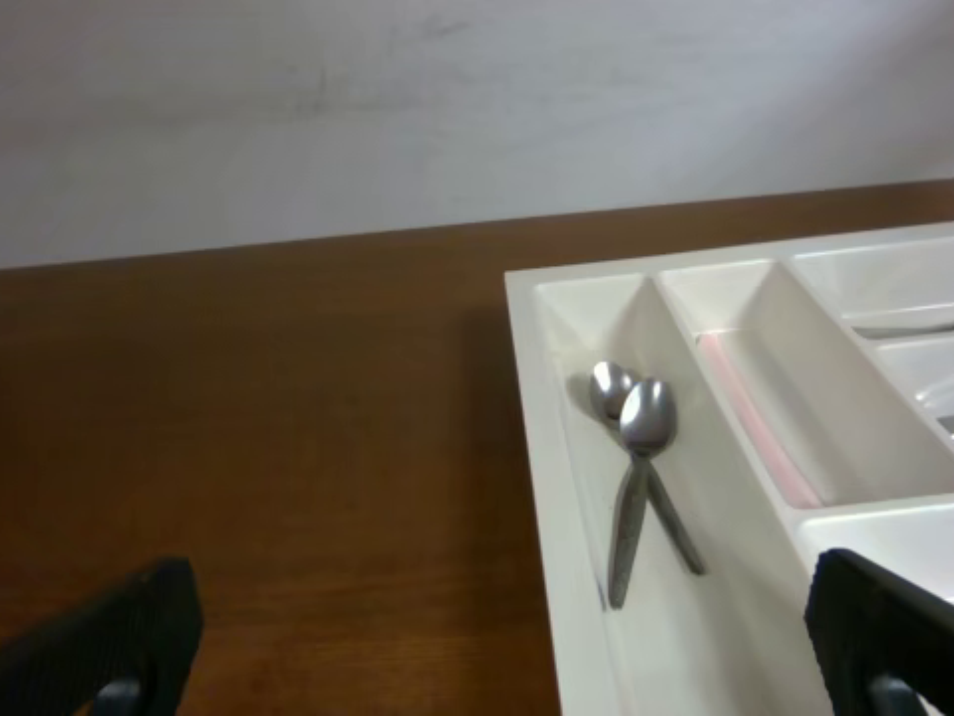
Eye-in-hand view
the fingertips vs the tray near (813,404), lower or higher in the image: lower
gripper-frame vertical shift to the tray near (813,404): 107mm down
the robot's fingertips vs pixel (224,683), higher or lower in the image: higher
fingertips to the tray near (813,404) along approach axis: 239mm
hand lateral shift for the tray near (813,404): 169mm to the right
